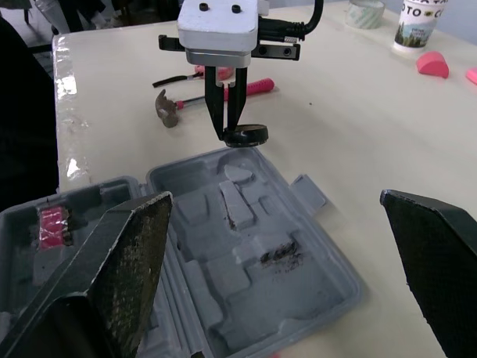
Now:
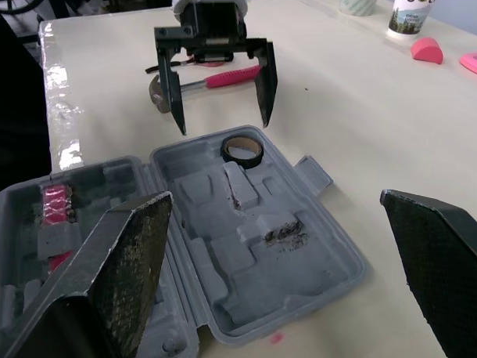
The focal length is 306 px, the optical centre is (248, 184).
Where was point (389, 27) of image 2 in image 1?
[395, 40]
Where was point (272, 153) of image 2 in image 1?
[268, 172]
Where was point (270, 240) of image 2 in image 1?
[265, 261]
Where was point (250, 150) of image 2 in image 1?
[246, 169]
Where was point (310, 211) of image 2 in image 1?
[305, 231]
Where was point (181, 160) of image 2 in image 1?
[181, 178]
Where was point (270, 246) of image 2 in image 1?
[265, 267]
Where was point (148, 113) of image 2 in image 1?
[153, 129]
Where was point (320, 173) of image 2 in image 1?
[317, 194]
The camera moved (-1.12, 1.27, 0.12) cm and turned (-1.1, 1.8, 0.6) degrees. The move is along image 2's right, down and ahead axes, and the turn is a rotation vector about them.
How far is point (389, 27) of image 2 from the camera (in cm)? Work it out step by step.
Match in image 1: (395, 40)
Lens distortion: small
Corrected for the turn = (395, 40) rotated by (1.1, -1.8, -0.6) degrees = (383, 33)
Disparity in x = 383 − 389 = -6 px, too small to triangulate
Depth by eye ≈ 56.8 cm
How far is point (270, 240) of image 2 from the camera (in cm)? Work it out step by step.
Match in image 1: (265, 261)
Lens distortion: small
Corrected for the turn = (265, 261) rotated by (1.1, -1.8, -0.6) degrees = (256, 255)
Disparity in y = 255 − 240 = 15 px
Pixels from centre = 255 − 184 = 71 px
Depth = (focal length × move down − pixels from centre × move ahead) ÷ disparity = (306 × 1.27 − 71 × 0.12) ÷ 15 = (388.62 − 8.52) ÷ 15 = 380.1 ÷ 15 = 25.3 cm
